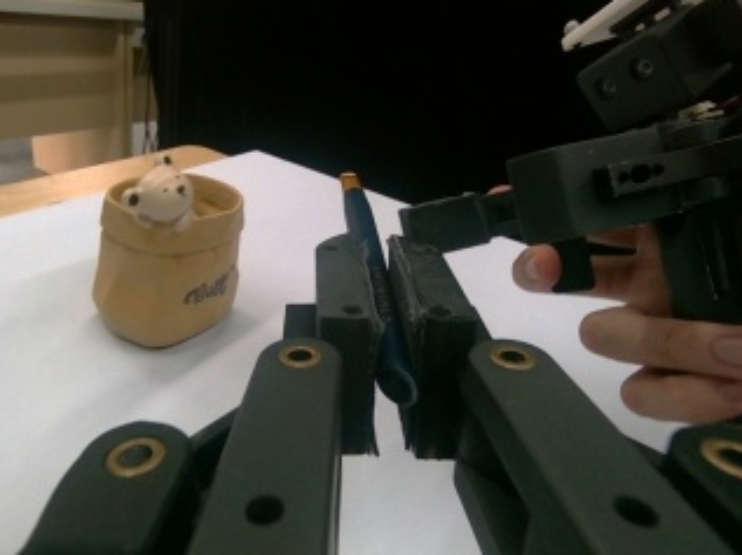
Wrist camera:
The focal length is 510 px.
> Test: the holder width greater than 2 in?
yes
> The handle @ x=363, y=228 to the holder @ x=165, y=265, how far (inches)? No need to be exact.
The Euclidean distance from the handle to the holder measures 6 in.
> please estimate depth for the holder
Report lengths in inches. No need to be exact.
The holder sits 10 in from the camera.
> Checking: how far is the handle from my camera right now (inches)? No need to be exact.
The camera is separated from the handle by 5 in.
